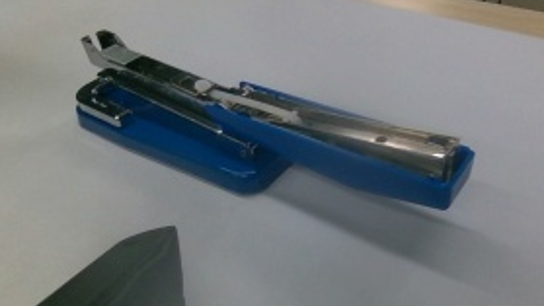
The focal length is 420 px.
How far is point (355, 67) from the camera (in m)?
0.27
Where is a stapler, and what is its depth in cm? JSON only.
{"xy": [231, 133], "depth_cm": 18.9}
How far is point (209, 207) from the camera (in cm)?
18.6
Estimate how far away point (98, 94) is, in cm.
22.8
